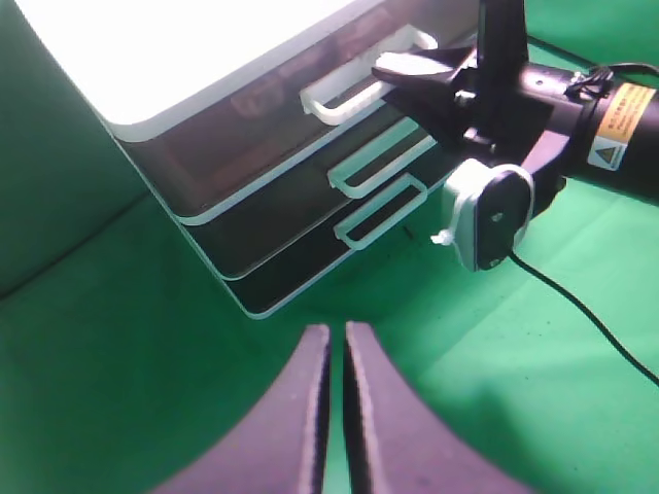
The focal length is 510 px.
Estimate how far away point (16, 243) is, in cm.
55.9
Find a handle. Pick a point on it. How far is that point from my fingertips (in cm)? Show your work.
Where the fingertips would meet: pixel (339, 363), depth ~ 12.0 cm
Handle: pixel (342, 231), depth ~ 51.0 cm
Ahead = object depth - fingertip depth = 51.0 - 12.0 = 39.0 cm
Right of the fingertips ~ 1.1 cm
Down from the fingertips ~ -3.1 cm
Total distance = sqrt(ahead**2 + right**2 + down**2) = sqrt(39.0**2 + 1.1**2 + (-3.1)**2) = 39.1 cm
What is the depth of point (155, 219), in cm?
62.8
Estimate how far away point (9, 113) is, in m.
0.468
